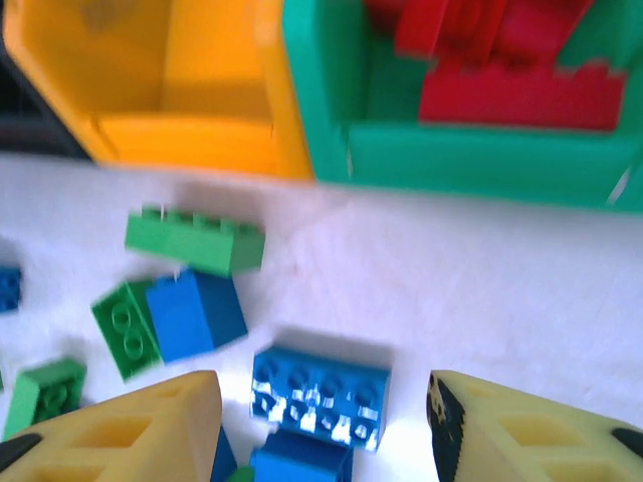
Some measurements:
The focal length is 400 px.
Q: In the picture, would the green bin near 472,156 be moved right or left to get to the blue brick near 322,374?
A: left
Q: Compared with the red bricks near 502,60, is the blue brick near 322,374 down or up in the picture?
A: down
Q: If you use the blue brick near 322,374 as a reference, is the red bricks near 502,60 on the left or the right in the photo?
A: right
